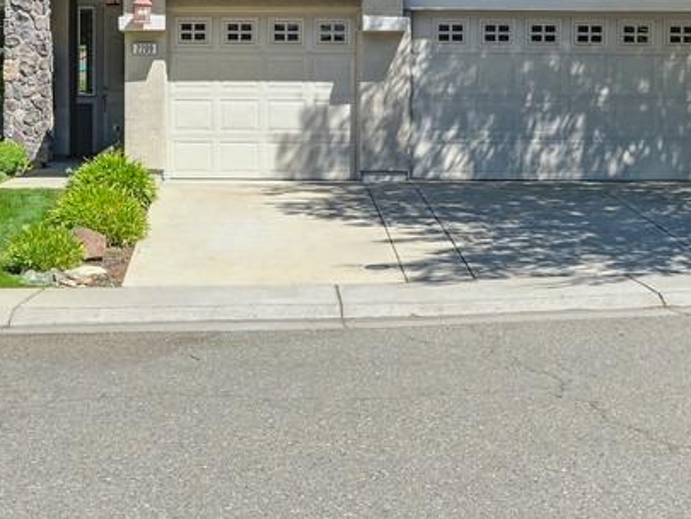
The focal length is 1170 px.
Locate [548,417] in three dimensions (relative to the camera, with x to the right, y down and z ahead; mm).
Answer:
(1063, 819, 6393)

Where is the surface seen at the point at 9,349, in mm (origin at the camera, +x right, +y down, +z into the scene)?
(-2366, 628, 8183)

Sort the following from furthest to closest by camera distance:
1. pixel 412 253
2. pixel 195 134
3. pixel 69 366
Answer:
pixel 195 134
pixel 412 253
pixel 69 366

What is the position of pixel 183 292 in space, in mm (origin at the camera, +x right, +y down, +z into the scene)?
(-1404, 282, 10106)

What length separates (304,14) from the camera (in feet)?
53.9

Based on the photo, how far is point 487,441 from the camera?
5955 millimetres

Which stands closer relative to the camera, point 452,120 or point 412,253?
point 412,253

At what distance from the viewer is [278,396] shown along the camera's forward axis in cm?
680

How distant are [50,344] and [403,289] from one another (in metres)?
3.24

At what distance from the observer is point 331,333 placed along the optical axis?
8.85 m

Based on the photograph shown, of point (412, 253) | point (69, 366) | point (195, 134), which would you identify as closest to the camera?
point (69, 366)

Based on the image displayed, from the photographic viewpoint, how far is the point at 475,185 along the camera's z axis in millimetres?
16405

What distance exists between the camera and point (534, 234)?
12.7 meters

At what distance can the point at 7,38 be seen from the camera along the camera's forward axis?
17576 millimetres

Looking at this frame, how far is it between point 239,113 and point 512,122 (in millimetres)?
3914

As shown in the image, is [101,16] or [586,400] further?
[101,16]

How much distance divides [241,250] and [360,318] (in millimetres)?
2816

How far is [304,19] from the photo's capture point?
16.5 m

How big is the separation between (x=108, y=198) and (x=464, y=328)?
460 centimetres

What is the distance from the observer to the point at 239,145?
54.3 feet

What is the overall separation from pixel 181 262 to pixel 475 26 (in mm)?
7116

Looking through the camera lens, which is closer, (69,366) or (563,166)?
(69,366)

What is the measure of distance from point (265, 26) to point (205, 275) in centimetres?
655
